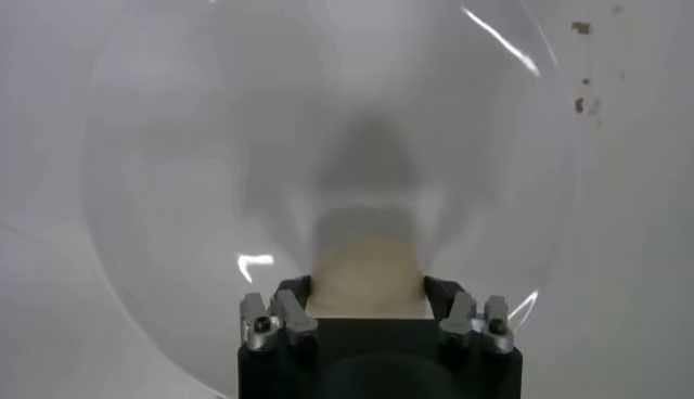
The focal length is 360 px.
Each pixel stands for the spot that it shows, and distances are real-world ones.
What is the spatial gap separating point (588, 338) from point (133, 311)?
32.7cm

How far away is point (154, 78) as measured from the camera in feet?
0.727

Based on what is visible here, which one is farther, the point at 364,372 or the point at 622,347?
the point at 622,347

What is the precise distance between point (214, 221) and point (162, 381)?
118mm

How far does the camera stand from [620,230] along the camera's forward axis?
26.8 cm

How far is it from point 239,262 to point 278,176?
6.4 cm

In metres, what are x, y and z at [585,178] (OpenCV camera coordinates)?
(0.175, -0.017, 0.263)

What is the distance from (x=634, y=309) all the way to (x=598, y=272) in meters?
0.043

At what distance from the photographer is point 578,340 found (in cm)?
27.0

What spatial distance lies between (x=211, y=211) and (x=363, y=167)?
0.346 feet

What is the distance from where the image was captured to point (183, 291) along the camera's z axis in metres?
0.229

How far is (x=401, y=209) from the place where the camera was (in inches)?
9.79

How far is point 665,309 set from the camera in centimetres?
27.5

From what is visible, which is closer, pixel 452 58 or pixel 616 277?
pixel 452 58

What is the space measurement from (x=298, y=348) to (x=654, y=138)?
29.9 centimetres

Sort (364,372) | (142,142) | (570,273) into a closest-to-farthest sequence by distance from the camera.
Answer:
(364,372), (142,142), (570,273)

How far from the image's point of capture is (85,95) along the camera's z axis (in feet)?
0.748

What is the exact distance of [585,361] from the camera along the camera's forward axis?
0.892 ft

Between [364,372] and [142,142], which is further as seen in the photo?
[142,142]

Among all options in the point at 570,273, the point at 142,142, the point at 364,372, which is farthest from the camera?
the point at 570,273

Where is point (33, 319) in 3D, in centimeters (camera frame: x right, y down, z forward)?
(-21.1, 7.8, 23.4)

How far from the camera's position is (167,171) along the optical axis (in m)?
0.229

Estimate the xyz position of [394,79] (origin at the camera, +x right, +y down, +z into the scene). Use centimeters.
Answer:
(2.9, -8.2, 24.1)
